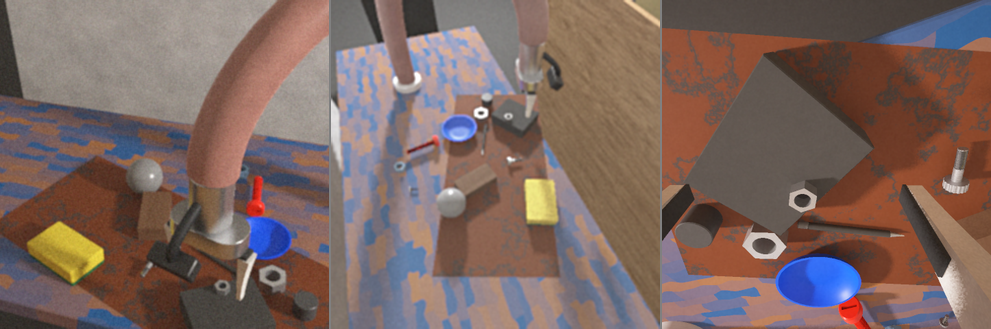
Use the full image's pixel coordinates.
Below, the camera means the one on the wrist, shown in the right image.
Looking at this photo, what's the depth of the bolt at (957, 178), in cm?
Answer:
18.7
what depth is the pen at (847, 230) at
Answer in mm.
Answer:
221
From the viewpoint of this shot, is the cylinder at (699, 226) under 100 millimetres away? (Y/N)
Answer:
N
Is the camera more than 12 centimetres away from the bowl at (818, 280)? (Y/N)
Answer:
Y
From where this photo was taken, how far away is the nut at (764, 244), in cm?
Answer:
22.4
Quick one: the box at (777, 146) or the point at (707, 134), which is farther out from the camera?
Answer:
point at (707, 134)
